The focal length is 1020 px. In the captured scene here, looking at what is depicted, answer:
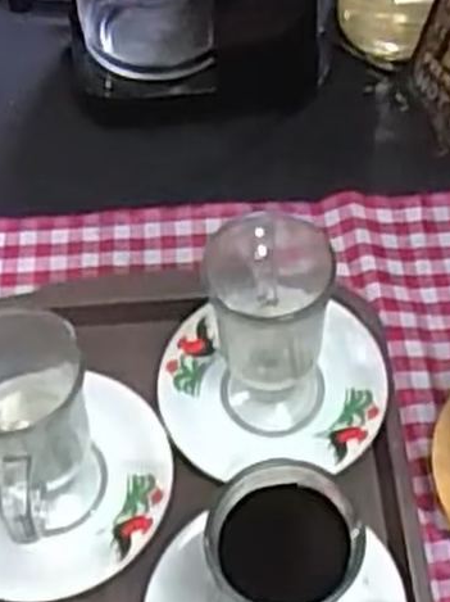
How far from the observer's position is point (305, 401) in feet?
2.208

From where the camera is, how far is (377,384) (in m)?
0.677

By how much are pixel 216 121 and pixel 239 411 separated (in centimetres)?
25.9

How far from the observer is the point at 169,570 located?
0.619 m

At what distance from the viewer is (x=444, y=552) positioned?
62.4 centimetres

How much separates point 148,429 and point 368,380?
0.147 meters

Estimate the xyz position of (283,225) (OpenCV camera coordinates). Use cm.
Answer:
(3.6, -4.6, 61.5)

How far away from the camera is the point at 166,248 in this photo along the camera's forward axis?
752 millimetres

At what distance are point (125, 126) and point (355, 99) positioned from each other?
0.190 meters

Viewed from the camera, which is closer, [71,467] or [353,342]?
[71,467]

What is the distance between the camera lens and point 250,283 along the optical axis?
643 millimetres

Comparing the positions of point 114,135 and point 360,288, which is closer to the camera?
point 360,288

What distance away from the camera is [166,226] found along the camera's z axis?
2.488ft

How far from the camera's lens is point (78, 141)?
0.825 metres

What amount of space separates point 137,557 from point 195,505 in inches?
1.89

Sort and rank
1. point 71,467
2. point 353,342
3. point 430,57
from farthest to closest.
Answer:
point 430,57, point 353,342, point 71,467

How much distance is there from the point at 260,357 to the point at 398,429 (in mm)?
110

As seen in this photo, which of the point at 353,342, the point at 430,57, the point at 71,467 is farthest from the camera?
the point at 430,57

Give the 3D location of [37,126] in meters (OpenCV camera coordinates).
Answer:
(-0.149, -0.141, 0.836)

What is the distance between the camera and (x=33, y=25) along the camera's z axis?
87.7 centimetres

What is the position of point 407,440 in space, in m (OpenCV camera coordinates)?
(0.120, 0.092, 0.670)

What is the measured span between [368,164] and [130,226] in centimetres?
20.1

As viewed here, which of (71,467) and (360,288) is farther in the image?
(360,288)
